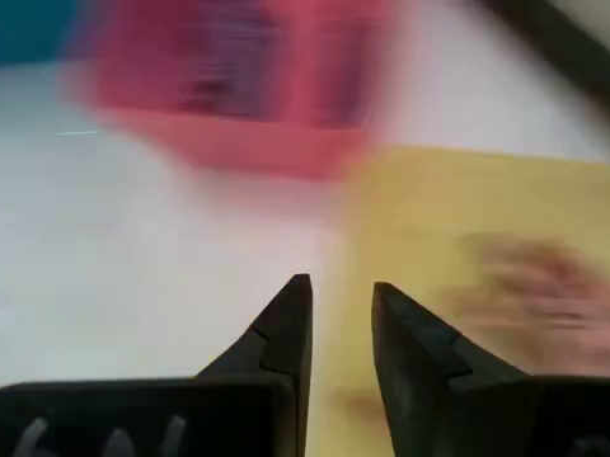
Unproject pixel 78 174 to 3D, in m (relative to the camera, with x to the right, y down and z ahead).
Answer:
(-0.123, -0.029, 0.221)

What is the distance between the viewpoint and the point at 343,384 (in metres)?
0.18

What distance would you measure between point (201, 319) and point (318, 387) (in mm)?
59

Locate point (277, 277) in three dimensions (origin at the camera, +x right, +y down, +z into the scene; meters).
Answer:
(-0.012, 0.022, 0.189)

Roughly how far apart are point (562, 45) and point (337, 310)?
0.18 metres

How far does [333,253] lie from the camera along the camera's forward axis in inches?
7.52

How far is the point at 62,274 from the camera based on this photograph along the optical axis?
0.656ft

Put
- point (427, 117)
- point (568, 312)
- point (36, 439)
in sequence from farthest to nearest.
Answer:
point (427, 117), point (568, 312), point (36, 439)

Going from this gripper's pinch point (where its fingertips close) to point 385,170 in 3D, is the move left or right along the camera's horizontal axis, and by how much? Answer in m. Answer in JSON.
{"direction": "right", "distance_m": 0.029}

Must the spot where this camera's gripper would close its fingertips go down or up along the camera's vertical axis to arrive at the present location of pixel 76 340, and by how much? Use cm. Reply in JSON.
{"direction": "down", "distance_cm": 3.2}

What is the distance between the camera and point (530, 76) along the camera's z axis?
0.21 meters

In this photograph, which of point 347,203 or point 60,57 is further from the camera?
point 60,57

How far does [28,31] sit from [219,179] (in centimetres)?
14.9

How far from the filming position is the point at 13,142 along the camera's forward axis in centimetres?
23.6

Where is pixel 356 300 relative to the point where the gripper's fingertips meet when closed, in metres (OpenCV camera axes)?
(0.013, 0.013, 0.075)

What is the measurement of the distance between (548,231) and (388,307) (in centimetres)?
13.2

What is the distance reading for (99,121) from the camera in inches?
9.14

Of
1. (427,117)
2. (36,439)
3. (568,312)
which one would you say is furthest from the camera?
(427,117)

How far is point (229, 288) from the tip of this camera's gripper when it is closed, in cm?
8.8

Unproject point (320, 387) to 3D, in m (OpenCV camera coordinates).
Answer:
(0.007, 0.068, 0.176)

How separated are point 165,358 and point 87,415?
0.15m

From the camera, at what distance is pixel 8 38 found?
23.9cm

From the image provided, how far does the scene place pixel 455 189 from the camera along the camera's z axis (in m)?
0.19

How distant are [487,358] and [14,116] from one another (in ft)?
0.93

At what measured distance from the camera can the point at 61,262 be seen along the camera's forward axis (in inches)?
7.98
